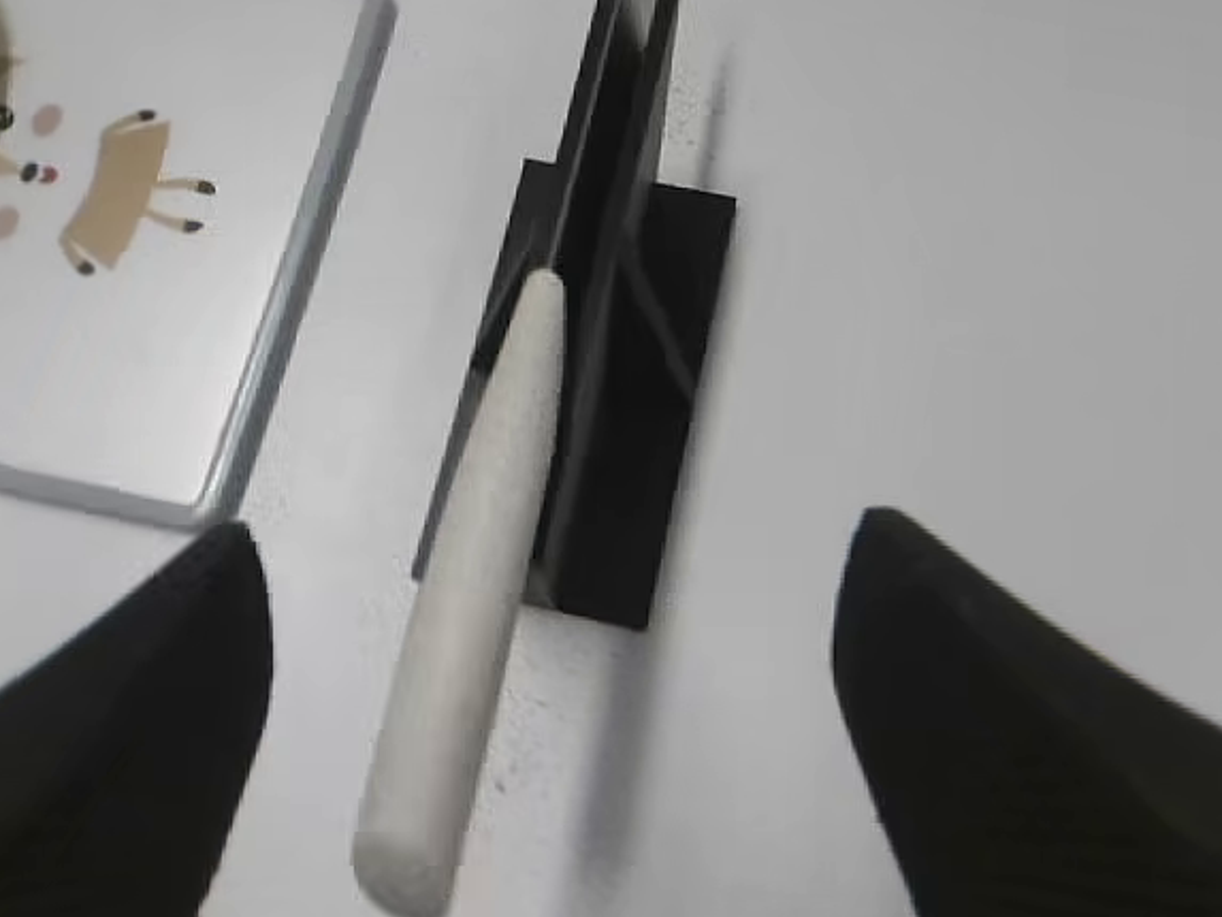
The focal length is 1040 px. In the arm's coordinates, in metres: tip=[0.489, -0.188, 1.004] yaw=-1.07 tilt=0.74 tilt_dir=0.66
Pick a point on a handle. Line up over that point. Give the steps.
Handle: at (468, 655)
Where the gripper would land: (648, 670)
Gap right in the image: about -0.027 m
Gap up in the image: about -0.001 m
Image right, in the arm's axes = (cos(yaw), sin(yaw)) = (cos(-1.07), sin(-1.07)) = (0.480, -0.877)
Image up, in the arm's axes = (-sin(yaw), cos(yaw)) = (0.877, 0.480)
Move = gap right * image right + gap up * image up = -0.027 * (0.480, -0.877) + (-0.001) * (0.877, 0.480) = (-0.014, 0.023) m
New position = tip + move = (0.489, -0.188) + (-0.014, 0.023) = (0.475, -0.165) m
Length of the move = sqrt((-0.014)^2 + 0.023^2) = 0.027 m
Lined up before moving (within 0.02 m)? 0.027 >= 0.02, so no
